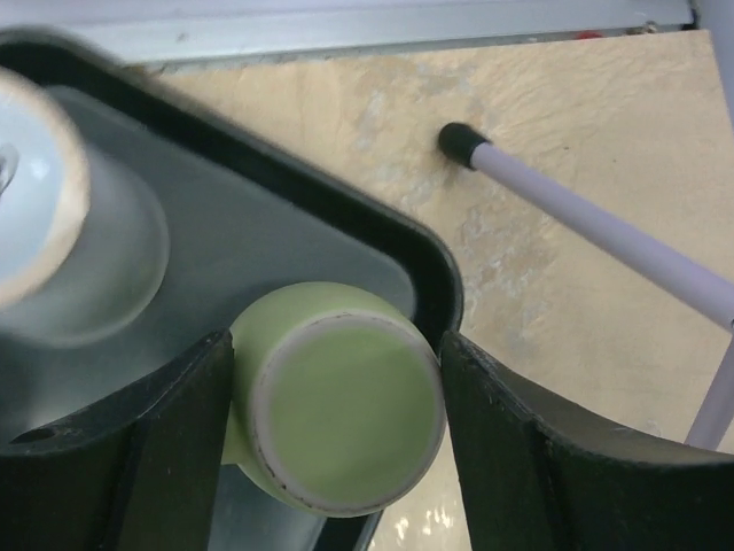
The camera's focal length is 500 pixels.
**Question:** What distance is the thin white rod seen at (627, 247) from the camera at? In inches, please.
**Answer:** 7

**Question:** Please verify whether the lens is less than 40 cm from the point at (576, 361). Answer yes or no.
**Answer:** yes

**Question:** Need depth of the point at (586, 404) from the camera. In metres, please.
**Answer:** 0.28

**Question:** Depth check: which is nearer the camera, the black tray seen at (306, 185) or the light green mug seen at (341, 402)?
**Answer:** light green mug

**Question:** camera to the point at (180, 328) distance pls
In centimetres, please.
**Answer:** 22

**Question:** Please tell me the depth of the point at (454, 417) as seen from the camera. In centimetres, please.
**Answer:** 14

